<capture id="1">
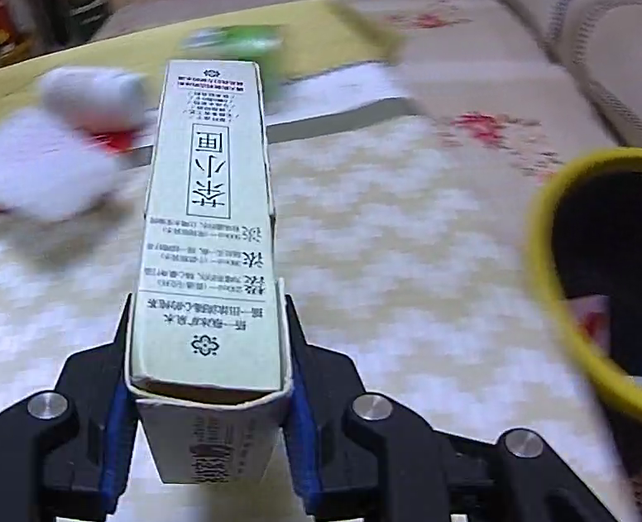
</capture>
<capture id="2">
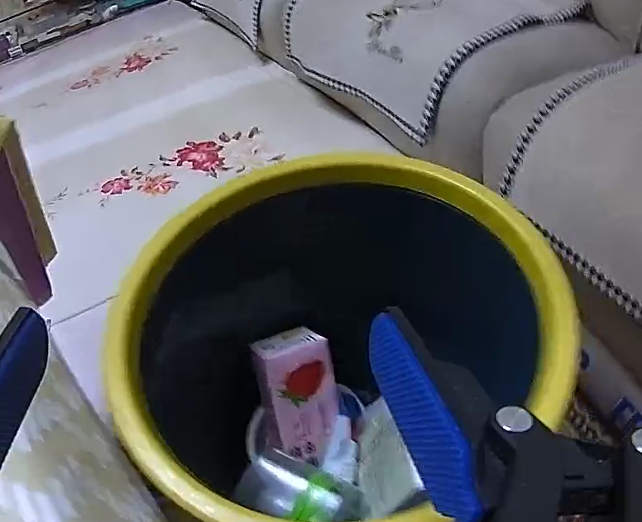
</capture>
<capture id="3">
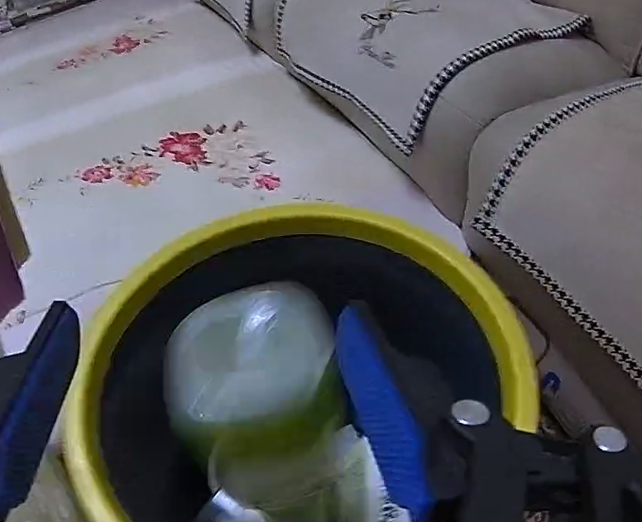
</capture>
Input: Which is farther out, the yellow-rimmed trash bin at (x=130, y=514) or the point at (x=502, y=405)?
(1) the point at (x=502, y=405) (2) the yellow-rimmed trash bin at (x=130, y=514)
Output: (1) the point at (x=502, y=405)
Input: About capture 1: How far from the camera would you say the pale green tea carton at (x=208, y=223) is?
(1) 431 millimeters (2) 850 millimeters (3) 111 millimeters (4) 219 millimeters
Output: (3) 111 millimeters
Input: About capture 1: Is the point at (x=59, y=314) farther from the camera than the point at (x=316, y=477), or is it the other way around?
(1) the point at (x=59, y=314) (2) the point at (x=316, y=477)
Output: (1) the point at (x=59, y=314)
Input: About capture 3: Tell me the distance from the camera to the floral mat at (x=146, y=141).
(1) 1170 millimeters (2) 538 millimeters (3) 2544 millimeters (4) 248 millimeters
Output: (1) 1170 millimeters
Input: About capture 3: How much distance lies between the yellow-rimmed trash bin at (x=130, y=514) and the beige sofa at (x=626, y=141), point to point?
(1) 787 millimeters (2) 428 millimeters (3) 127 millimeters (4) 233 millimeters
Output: (1) 787 millimeters
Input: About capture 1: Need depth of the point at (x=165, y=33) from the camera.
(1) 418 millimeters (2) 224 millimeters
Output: (1) 418 millimeters
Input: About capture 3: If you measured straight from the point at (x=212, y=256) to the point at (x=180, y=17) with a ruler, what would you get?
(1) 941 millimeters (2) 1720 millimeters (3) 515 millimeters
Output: (2) 1720 millimeters
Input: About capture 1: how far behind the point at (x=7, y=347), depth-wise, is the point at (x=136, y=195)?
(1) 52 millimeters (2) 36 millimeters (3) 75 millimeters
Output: (3) 75 millimeters
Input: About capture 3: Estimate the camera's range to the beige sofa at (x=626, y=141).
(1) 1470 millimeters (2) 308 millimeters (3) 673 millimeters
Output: (3) 673 millimeters
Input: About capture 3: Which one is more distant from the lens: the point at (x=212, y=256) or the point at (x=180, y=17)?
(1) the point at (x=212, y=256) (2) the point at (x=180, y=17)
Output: (2) the point at (x=180, y=17)
